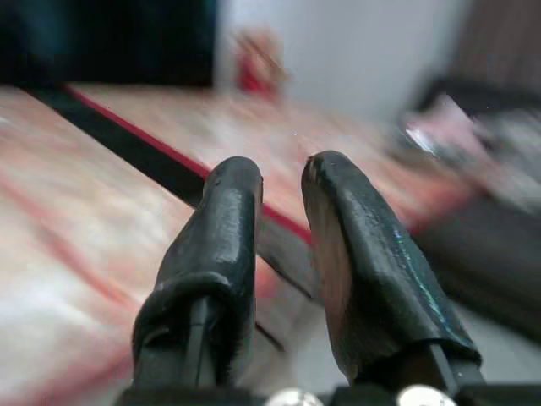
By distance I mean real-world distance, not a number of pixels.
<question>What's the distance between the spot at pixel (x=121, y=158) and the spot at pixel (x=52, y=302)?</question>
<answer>About 0.305 meters.</answer>
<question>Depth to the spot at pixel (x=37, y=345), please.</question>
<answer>About 0.193 meters.</answer>
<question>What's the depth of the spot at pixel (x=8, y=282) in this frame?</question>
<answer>About 0.232 meters.</answer>
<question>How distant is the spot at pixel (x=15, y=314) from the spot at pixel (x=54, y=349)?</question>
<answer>About 0.041 meters.</answer>
